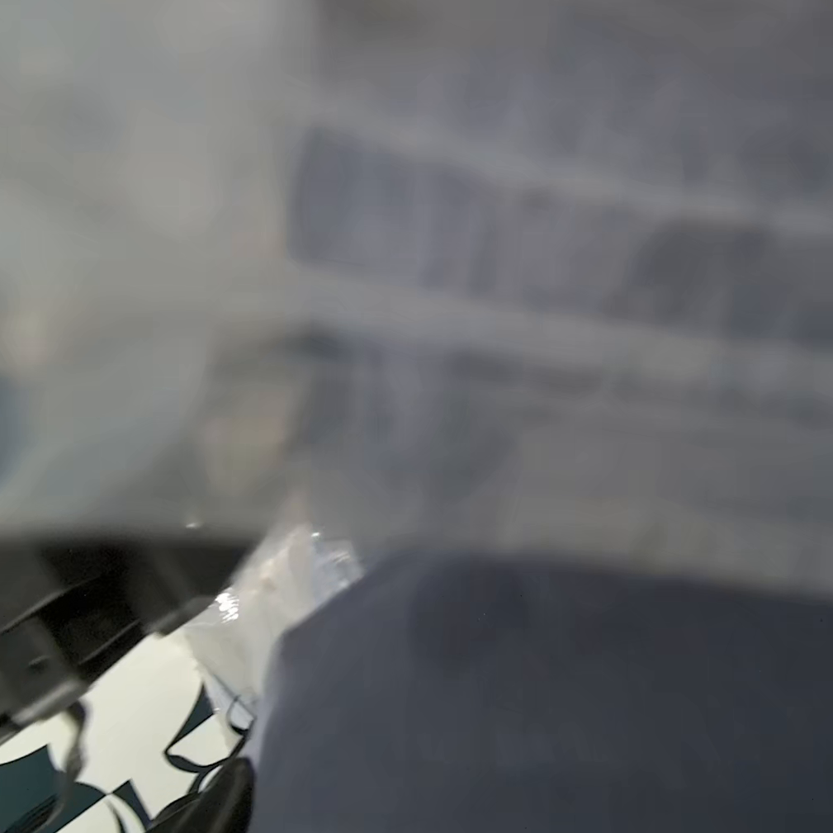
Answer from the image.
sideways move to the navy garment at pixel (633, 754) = right 32 millimeters
